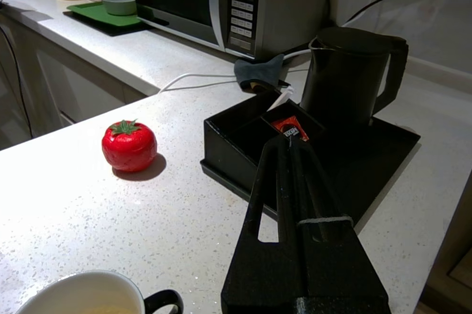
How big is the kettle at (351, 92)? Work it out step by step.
Actual size ≈ 16.3 cm
Opposite edges: (346, 129), (361, 29)
Apparent size = √((361 − 346)² + (129 − 29)²) = 101 px
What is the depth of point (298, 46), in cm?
89.0
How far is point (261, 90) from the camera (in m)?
0.704
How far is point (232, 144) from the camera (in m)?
0.416
